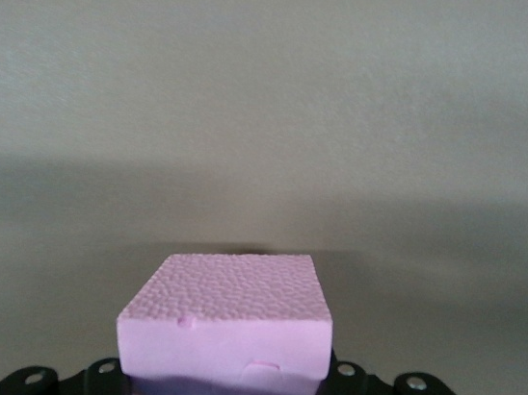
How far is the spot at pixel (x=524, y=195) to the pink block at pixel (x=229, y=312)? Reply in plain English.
About 7.2 in apart.

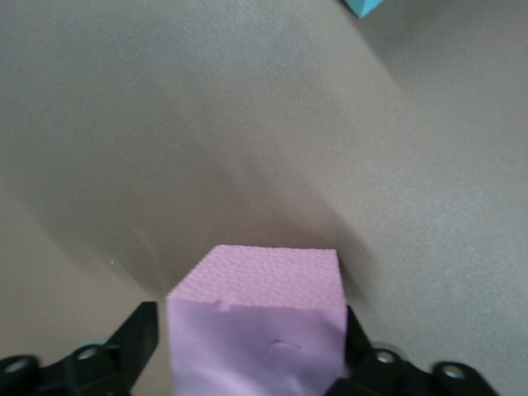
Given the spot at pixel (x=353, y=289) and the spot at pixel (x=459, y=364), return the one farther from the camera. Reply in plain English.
The spot at pixel (x=353, y=289), by depth.

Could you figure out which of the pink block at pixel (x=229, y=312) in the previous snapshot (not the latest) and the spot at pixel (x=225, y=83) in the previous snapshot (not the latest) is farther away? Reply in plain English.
The spot at pixel (x=225, y=83) in the previous snapshot (not the latest), it's more distant.

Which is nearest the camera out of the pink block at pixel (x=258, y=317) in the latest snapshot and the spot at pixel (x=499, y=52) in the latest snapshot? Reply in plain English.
It's the pink block at pixel (x=258, y=317) in the latest snapshot.

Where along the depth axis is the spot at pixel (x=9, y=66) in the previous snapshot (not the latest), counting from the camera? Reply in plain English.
I'd estimate 7.1 in.

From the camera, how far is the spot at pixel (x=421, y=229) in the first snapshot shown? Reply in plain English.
About 8.0 in.

